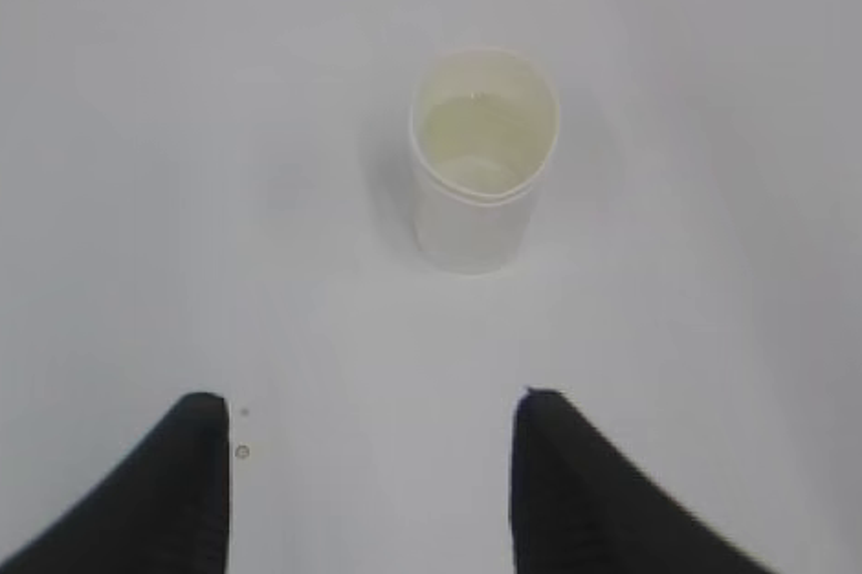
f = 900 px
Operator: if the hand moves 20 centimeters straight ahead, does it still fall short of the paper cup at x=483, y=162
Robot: yes
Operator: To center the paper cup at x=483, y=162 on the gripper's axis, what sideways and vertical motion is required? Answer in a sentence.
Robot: To line the gripper up with the paper cup at x=483, y=162 in its own frame, it should move 5.8 centimeters right and 5.7 centimeters down.
